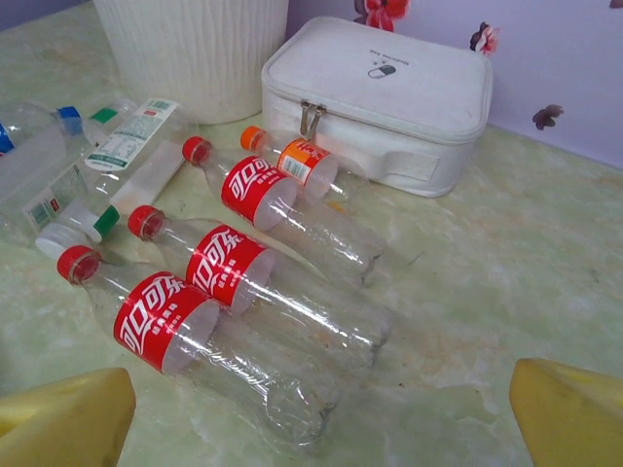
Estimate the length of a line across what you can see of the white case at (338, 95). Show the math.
Actual span ~ 24.0 cm
Edge pixels: (262, 77), (481, 131)
Apparent span = sqrt((481 - 262)**2 + (131 - 77)**2) = 226 px
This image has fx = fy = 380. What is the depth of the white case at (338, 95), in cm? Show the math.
Distance = focal length * actual span / apparent span = 380 * 24.0 / 226 = 40.4 cm
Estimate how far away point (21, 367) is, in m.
0.28
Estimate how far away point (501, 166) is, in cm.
50.2
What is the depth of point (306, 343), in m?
0.28
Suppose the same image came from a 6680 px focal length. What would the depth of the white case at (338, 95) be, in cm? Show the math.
Distance = focal length * actual span / apparent span = 6680 * 24.0 / 226 = 709.4 cm
